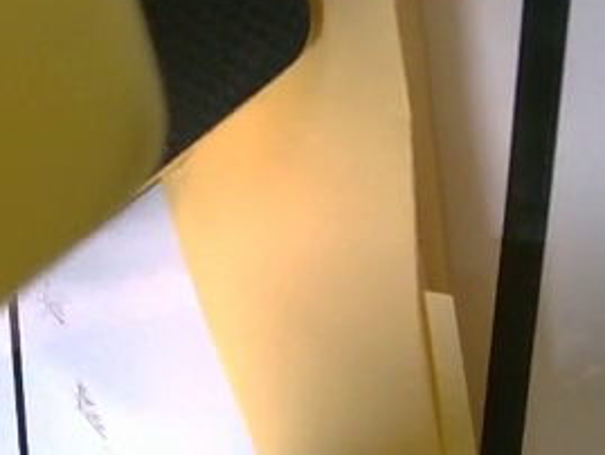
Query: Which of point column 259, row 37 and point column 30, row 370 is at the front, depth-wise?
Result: Point column 259, row 37
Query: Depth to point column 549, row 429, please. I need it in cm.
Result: Approximately 7.0 cm
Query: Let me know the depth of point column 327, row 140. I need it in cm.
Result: Approximately 8.0 cm
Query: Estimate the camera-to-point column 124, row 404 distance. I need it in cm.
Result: Approximately 12.4 cm
